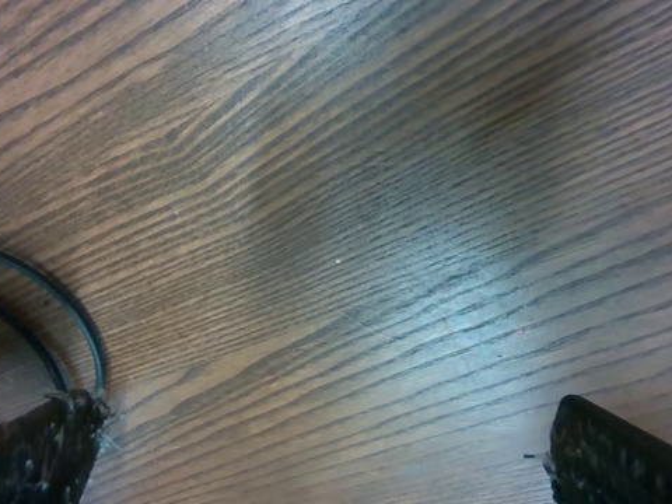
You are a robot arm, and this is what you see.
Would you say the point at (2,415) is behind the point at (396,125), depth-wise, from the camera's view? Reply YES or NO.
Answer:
YES
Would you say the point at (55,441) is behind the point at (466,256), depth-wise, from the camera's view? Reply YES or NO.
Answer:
NO
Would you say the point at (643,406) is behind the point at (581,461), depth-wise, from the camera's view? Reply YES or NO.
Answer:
YES
